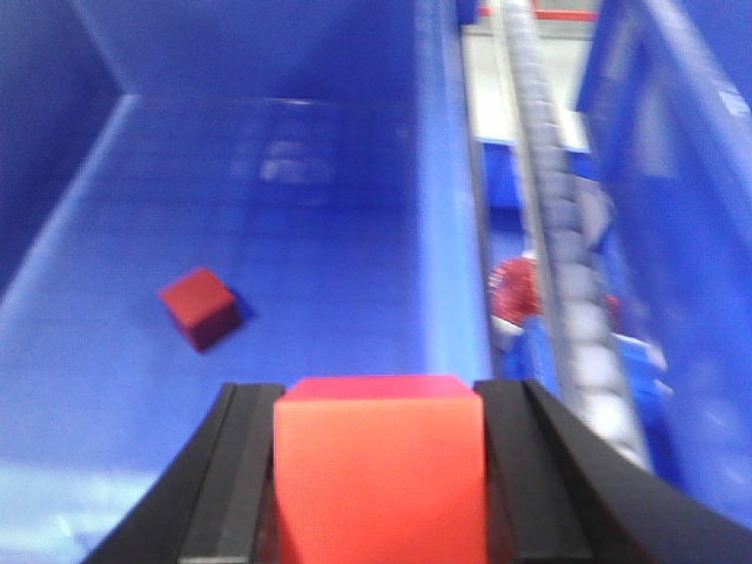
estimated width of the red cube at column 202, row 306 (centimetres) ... 3.9
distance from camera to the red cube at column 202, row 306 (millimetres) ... 378
